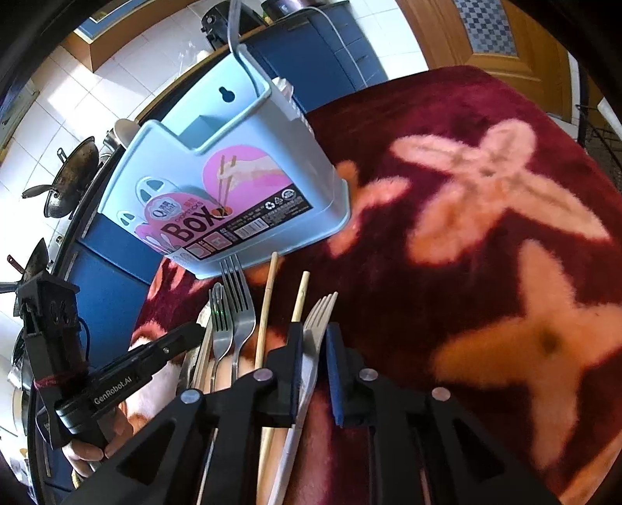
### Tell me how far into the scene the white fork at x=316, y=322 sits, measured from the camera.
12.6 centimeters

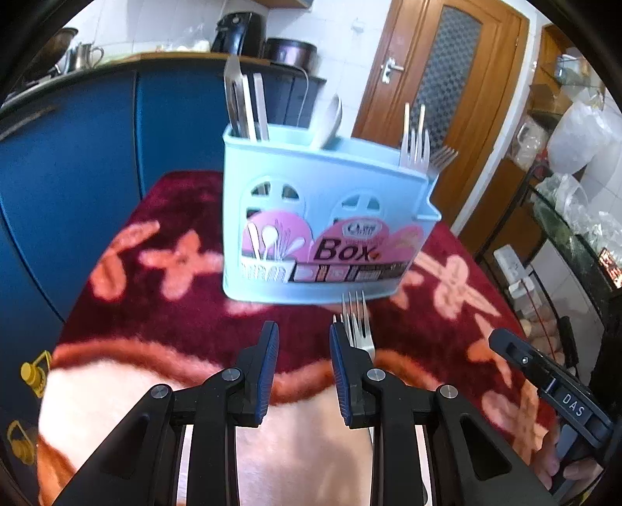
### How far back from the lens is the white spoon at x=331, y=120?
15.3 centimeters

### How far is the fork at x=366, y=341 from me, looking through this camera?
19.7 centimeters

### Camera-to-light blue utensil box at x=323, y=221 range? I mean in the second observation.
16.6 centimeters

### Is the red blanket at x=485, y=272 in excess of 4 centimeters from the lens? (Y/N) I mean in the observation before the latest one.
Y

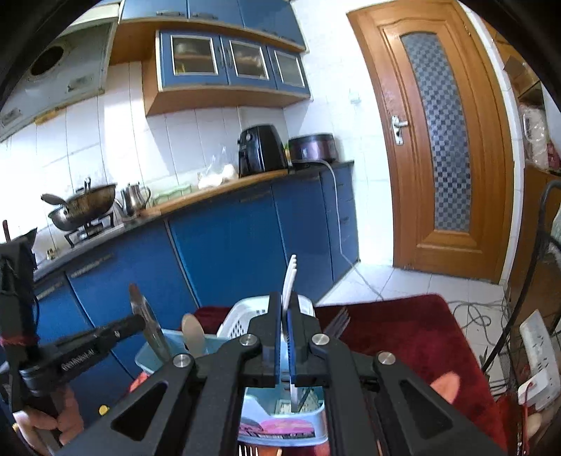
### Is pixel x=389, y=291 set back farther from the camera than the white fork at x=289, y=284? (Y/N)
Y

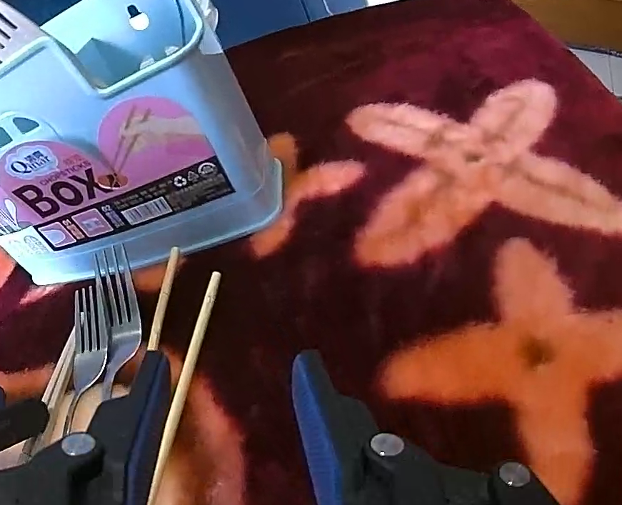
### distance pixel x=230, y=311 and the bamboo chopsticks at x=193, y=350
2.6 centimeters

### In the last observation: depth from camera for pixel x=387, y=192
22.1 centimeters

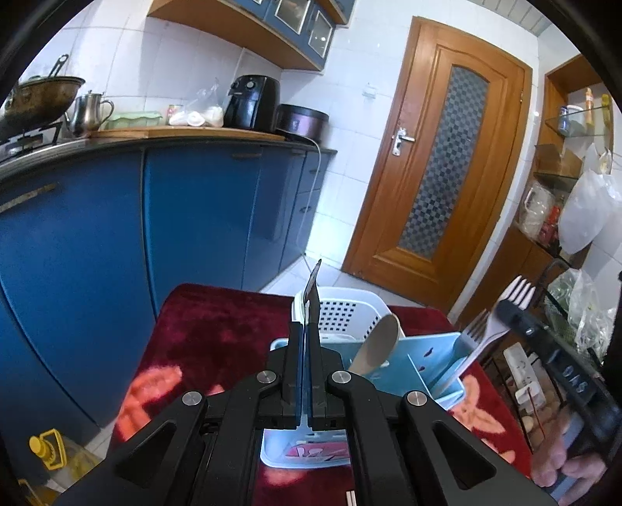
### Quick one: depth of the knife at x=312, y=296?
12.7 centimeters

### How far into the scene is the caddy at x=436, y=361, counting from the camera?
21.9 centimeters

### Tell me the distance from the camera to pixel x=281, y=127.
118.9 centimeters

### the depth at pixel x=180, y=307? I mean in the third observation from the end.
67.2 centimeters

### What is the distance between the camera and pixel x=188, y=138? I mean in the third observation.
107.2 centimeters

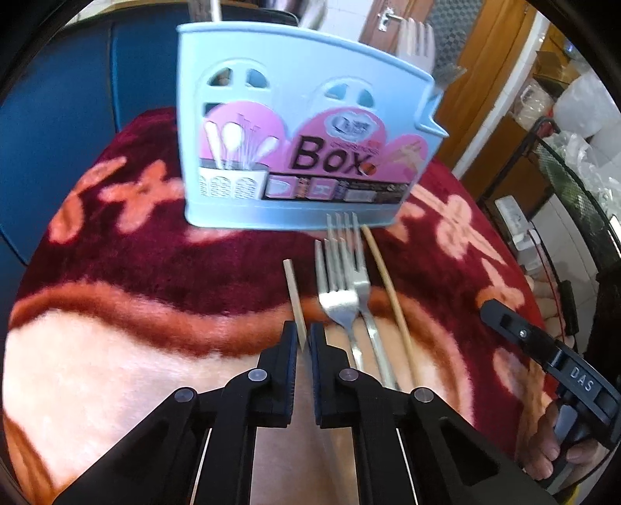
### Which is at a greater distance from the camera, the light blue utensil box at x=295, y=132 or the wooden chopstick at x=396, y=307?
the wooden chopstick

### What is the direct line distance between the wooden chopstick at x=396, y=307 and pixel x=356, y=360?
4.8 centimeters

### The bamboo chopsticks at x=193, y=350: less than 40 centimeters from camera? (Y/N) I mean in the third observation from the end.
Y

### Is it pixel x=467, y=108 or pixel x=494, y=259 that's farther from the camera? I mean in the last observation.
pixel x=467, y=108

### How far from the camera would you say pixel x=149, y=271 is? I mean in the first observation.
60.8 centimeters

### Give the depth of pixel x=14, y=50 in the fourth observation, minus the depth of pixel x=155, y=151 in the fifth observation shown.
-26.0 centimeters

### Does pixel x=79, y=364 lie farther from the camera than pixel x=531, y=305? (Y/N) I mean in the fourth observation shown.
Y

